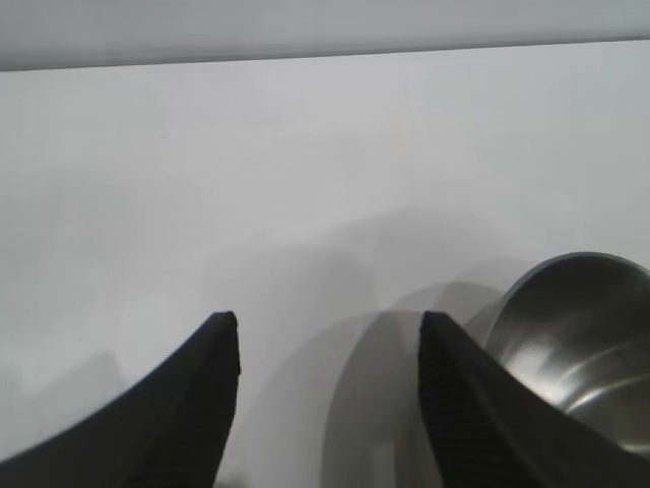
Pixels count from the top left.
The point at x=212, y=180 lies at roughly 29 cm from the camera.
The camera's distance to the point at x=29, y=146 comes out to 25 cm.
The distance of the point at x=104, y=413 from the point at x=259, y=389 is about 18 cm.
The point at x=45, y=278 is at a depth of 23 cm.
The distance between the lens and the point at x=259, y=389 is 25 cm.
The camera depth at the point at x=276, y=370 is 26 cm.
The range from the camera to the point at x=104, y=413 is 8 cm.
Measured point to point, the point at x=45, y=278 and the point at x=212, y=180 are 10 cm apart.
